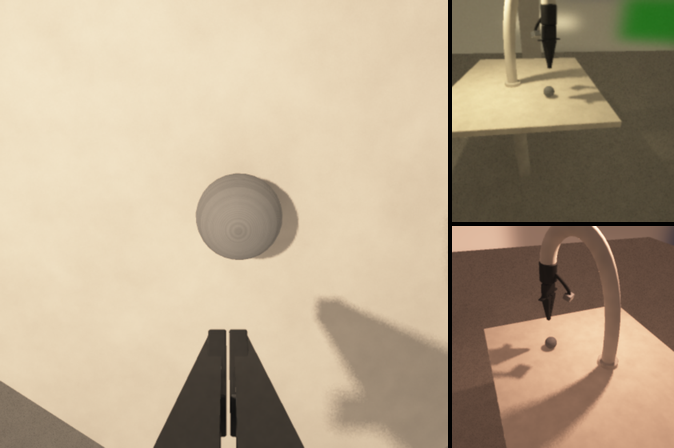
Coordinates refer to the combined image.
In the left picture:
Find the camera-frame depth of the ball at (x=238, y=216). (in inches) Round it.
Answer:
9 in
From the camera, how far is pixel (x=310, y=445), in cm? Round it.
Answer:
36 cm
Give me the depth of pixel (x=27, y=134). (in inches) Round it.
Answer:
11 in
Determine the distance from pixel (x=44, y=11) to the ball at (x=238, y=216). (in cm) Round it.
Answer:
18 cm
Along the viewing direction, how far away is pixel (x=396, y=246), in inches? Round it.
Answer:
11 in
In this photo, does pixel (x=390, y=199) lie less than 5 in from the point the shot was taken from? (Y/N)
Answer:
N
